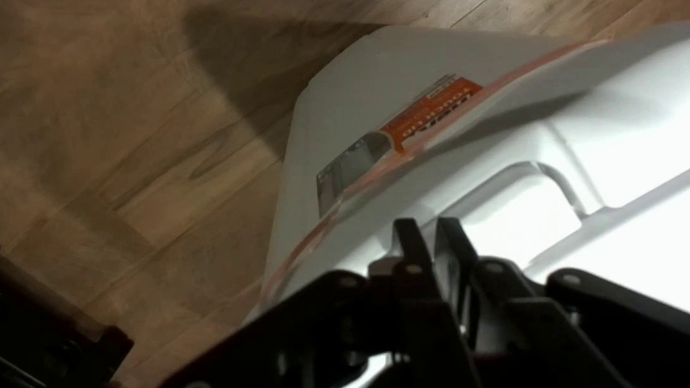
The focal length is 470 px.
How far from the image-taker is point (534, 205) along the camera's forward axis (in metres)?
0.169

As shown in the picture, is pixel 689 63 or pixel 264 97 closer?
pixel 689 63

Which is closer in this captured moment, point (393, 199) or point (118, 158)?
point (393, 199)

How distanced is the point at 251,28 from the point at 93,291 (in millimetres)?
515

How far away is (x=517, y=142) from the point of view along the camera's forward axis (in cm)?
16.9

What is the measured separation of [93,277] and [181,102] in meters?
0.345

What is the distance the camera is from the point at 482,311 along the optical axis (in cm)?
12.0

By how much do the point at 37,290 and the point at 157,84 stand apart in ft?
1.371

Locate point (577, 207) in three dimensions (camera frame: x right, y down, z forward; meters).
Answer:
(0.085, 0.005, 0.172)

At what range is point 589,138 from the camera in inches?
6.53

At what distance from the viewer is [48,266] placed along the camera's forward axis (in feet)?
2.496

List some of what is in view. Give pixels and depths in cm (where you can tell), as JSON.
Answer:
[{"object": "small panel", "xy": [522, 222], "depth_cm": 17.0}, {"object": "orange sticker", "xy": [439, 110]}]

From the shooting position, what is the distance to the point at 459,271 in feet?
0.450

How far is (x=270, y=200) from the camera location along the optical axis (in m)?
0.760

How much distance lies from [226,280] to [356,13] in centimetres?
48.6

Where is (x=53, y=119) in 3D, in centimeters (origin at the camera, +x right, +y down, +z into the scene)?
(-41.0, -10.4, 66.2)

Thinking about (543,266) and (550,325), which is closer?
(550,325)

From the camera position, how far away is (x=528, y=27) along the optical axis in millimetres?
685
